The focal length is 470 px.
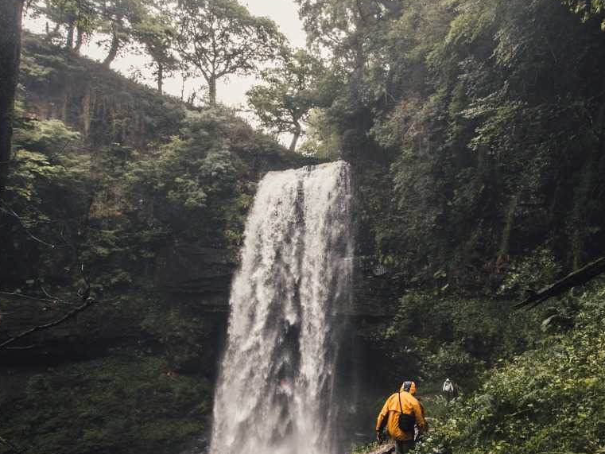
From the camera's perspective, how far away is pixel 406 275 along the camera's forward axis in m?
15.8

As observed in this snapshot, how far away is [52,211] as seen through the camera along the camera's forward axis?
19.3m

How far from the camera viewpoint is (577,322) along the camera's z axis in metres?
6.40

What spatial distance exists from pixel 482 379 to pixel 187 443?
1232cm

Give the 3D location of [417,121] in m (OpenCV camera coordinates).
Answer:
(3.71, -3.32, 14.84)

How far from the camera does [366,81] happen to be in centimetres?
1829

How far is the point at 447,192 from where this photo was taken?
567 inches

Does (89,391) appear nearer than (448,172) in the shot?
No

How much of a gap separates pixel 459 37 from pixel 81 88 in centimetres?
1719

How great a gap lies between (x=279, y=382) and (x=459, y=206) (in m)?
8.95

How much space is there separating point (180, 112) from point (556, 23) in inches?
711

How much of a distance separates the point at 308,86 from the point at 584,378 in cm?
2296

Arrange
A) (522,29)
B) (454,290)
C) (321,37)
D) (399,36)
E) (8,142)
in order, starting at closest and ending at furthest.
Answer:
(8,142) → (522,29) → (454,290) → (399,36) → (321,37)

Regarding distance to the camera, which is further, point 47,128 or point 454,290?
point 47,128

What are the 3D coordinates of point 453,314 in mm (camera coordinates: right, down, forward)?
(4347, 2506, 12801)

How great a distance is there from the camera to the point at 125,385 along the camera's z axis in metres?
17.5

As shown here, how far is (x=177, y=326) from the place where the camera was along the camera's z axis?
62.9ft

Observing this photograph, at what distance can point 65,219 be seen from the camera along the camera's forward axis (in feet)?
64.0

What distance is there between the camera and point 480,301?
495 inches

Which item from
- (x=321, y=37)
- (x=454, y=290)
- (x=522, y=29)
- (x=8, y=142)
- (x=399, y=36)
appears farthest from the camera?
(x=321, y=37)

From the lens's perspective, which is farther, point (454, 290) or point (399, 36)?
point (399, 36)

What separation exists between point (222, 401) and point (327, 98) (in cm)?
1310

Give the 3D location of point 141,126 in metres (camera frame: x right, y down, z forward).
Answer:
(-7.11, -4.49, 23.26)
